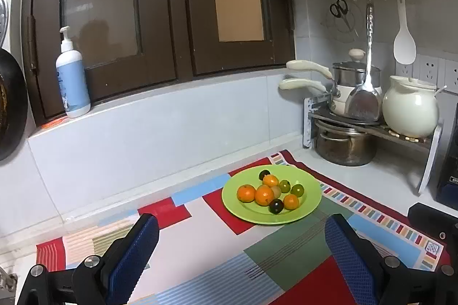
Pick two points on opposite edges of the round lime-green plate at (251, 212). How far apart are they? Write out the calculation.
Actual size ~ 21.6 cm
Edge pixels: (222, 197), (321, 192)
Size in pixels = sqrt((321 - 222)**2 + (197 - 192)**2) = 99 px
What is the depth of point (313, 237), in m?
0.368
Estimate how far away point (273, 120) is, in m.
0.624
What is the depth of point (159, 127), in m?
0.448
